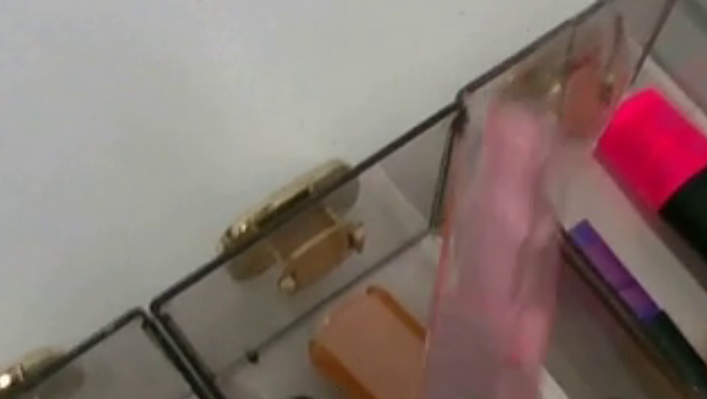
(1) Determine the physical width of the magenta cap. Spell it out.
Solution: twenty-nine millimetres
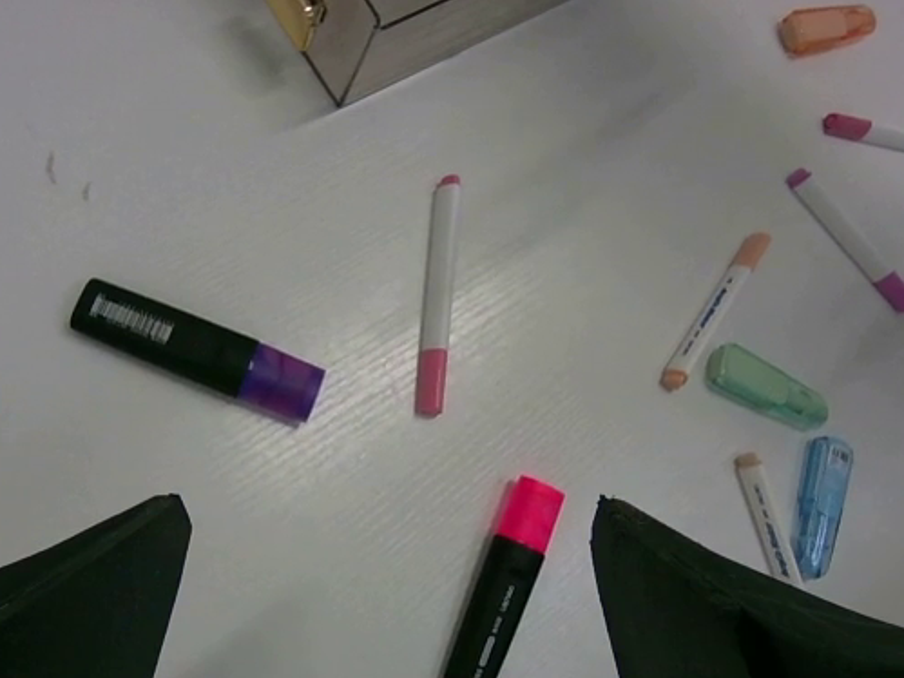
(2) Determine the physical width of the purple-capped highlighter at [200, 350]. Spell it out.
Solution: twenty-five millimetres
